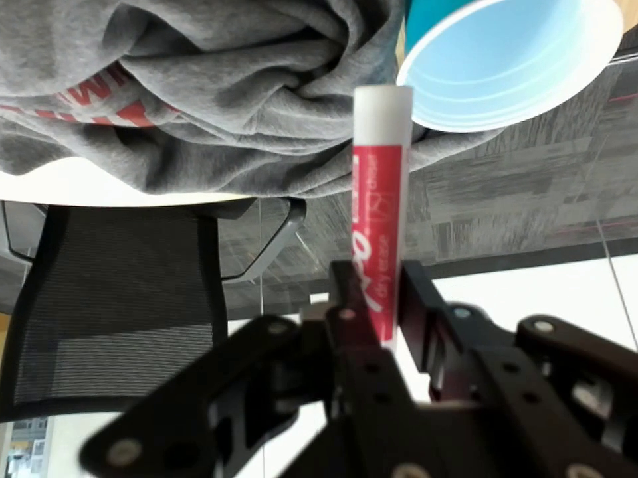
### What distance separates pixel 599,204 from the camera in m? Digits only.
2.4

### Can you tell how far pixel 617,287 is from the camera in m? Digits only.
2.7

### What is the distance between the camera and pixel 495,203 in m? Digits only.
2.3

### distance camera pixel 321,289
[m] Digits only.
3.2

